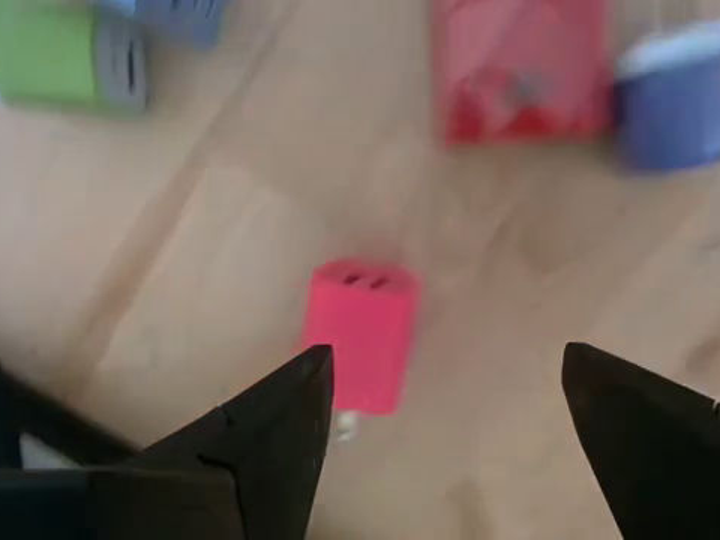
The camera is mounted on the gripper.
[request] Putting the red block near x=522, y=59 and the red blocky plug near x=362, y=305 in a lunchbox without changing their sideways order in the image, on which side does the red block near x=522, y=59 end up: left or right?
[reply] right
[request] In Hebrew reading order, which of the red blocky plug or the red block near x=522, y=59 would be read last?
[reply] the red blocky plug
